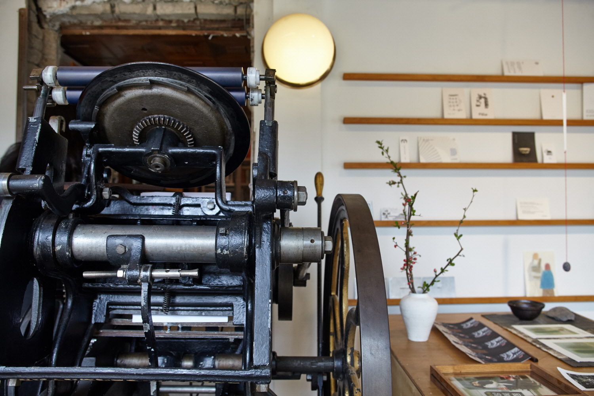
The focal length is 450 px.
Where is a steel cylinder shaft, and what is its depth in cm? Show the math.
Position in the image: (154, 242)
Edges: (72, 240), (214, 243)
Apparent size = √((214 − 72)² + (243 − 240)²) = 142 px
Actual size ≈ 30.5 cm
Distance from the camera = focal length × actual size / apparent size = 450 × 30.5 / 142 = 96.7 cm
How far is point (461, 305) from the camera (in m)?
2.124
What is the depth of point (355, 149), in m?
2.139
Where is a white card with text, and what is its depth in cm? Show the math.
Position in the image: (521, 67)
Edges: (501, 65), (541, 68)
Apparent size = √((541 − 501)² + (68 − 65)²) = 40 px
Actual size ≈ 19.9 cm
Distance from the camera = focal length × actual size / apparent size = 450 × 19.9 / 40 = 223.9 cm
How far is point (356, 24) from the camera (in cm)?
217.5
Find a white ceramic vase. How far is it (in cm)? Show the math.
Position in the image: (418, 315)
Edges: (417, 292), (419, 341)
Apparent size = √((419 − 417)² + (341 − 292)²) = 49 px
Actual size ≈ 16.7 cm
Distance from the camera = focal length × actual size / apparent size = 450 × 16.7 / 49 = 153.4 cm
